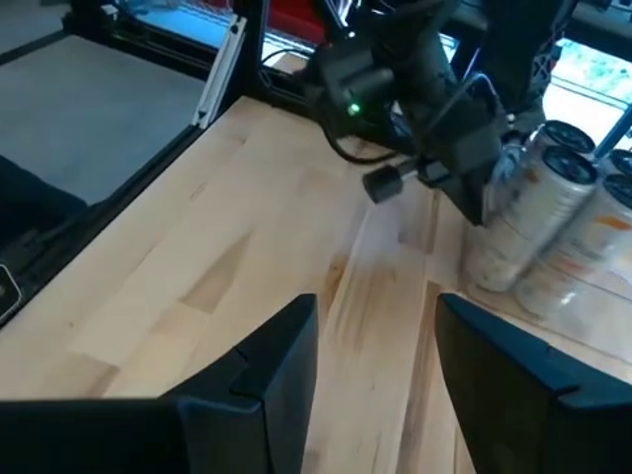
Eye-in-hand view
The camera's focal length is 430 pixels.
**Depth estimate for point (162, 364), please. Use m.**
I'd estimate 0.34 m.

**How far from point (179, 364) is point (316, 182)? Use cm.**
Around 28 cm, point to point.

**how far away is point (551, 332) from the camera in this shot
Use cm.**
Point (551, 332) sits about 44 cm away.

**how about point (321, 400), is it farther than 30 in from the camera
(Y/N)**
N

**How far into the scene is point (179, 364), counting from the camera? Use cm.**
It's 34 cm away.

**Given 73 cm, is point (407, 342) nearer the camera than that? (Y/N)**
Y

